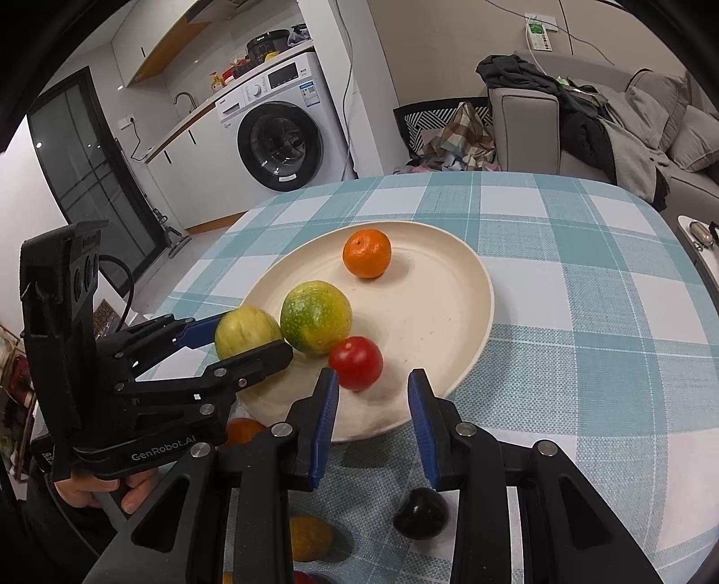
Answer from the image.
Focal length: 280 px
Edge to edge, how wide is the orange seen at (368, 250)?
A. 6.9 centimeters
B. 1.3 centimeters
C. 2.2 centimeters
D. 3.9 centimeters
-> D
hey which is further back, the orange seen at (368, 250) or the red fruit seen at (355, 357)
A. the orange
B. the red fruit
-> A
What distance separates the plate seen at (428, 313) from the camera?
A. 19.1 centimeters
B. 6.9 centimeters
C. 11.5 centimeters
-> A
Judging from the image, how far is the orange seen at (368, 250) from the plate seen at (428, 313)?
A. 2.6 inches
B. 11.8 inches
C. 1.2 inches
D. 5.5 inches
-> A
